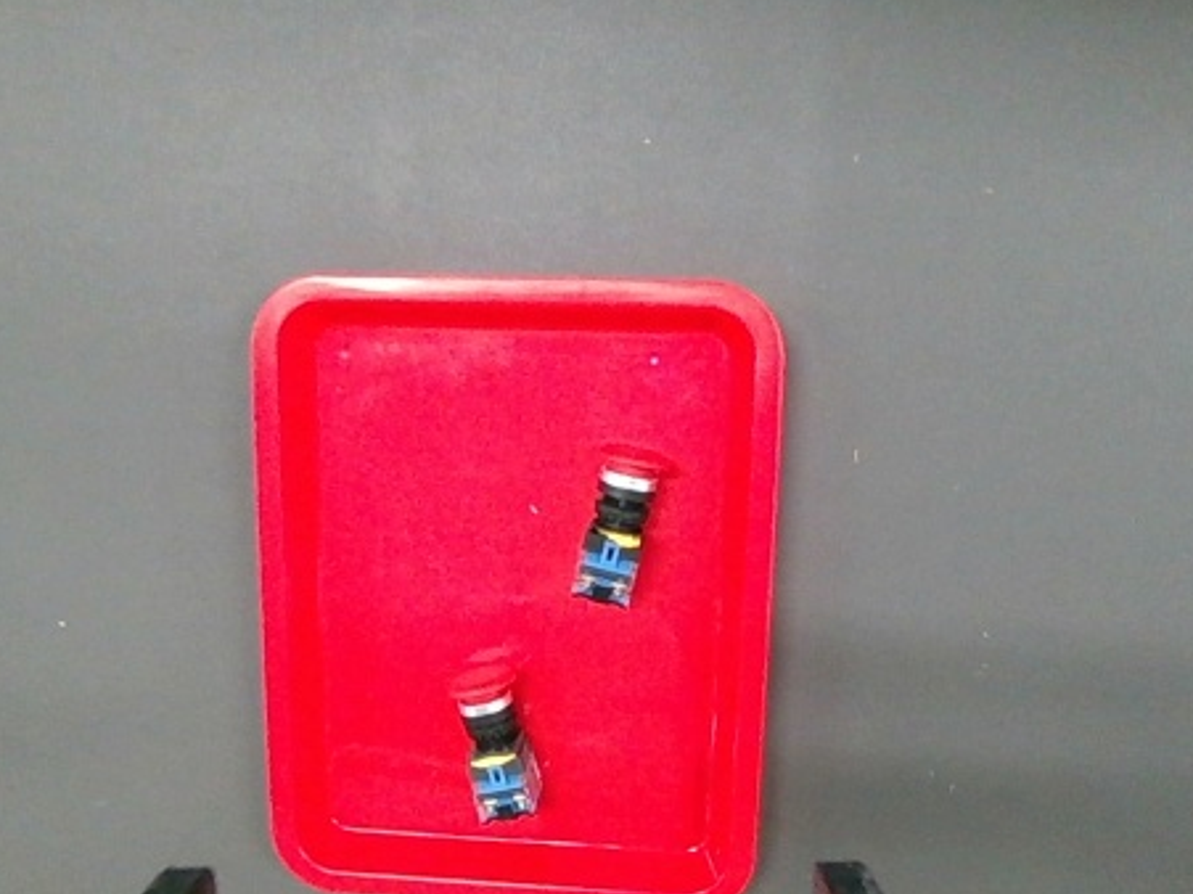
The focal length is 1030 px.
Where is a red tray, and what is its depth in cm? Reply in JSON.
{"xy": [437, 416], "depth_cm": 54.3}
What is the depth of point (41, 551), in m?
0.578
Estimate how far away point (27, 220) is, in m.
0.544
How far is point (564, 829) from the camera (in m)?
0.579
